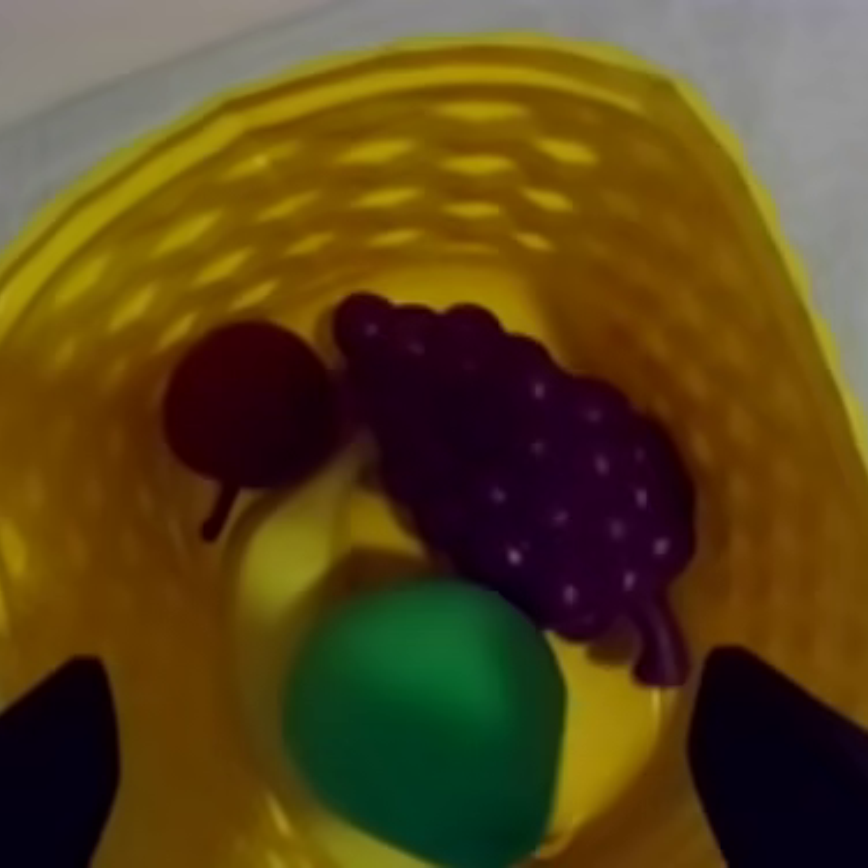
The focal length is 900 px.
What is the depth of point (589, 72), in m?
0.196
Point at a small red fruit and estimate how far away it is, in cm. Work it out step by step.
Pixel: (245, 405)
Endpoints: (176, 457), (322, 364)
Size in the image = sqrt((322 - 176)^2 + (457 - 364)^2) = 173 px
Real size: about 5.1 cm
Depth = focal length * real size / size in the image = 900 * 5.1 / 173 = 26.5 cm
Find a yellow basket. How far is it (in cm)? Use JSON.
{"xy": [765, 301], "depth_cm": 19.2}
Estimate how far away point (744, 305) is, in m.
0.200
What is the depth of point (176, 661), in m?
0.245
